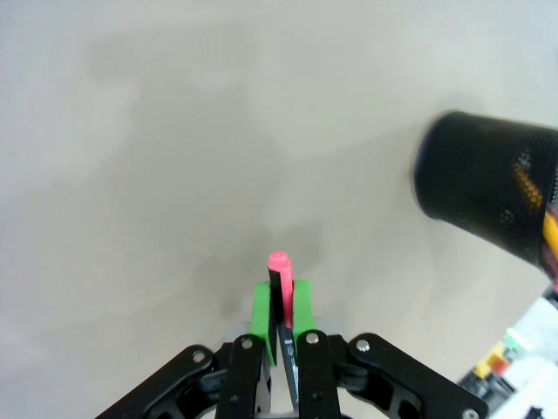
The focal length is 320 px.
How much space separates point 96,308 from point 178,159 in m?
0.096

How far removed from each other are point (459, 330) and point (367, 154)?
23.7 centimetres

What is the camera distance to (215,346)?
0.185 m

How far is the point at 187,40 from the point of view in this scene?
0.126m

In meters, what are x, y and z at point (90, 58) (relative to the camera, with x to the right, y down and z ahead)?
(-0.087, -0.072, 0.113)

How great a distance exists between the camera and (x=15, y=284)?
0.426 feet

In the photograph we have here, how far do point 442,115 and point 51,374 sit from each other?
31.4 cm

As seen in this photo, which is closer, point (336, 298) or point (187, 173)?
point (187, 173)

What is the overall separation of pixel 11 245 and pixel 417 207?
25.1 cm

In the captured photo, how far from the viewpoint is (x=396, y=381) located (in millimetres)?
84

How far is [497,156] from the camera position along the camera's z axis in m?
0.136

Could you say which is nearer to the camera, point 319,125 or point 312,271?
point 319,125

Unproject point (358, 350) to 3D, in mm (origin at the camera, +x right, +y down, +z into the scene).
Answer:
(27, 45, 99)

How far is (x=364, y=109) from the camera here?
0.166m

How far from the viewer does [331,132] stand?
0.541 ft

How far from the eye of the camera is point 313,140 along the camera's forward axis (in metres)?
0.163

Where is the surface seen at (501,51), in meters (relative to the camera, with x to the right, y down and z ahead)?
(0.181, -0.135, 0.187)

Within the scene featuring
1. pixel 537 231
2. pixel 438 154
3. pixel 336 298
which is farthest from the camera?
pixel 336 298

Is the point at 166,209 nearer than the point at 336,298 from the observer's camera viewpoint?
Yes

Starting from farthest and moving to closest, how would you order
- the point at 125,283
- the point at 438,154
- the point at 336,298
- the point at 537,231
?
the point at 336,298, the point at 438,154, the point at 125,283, the point at 537,231

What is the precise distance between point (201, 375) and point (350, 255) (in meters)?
0.127

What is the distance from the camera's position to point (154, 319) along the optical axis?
0.165 m

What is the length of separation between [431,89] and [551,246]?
121 mm
